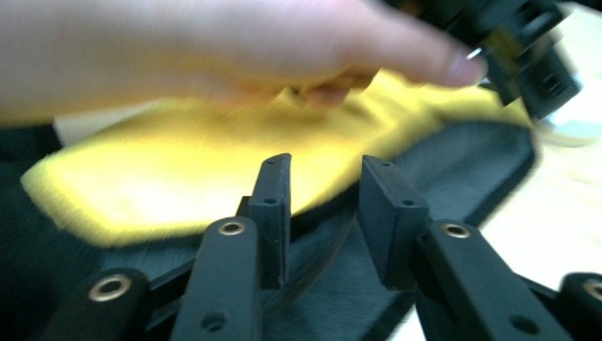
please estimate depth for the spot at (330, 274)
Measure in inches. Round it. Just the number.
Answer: 6
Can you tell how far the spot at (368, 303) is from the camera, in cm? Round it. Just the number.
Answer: 14
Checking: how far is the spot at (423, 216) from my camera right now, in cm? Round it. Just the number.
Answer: 7
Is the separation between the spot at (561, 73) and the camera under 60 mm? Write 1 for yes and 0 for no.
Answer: 0
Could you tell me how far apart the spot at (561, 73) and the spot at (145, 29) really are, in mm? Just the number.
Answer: 168
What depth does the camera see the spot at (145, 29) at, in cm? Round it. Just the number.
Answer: 11
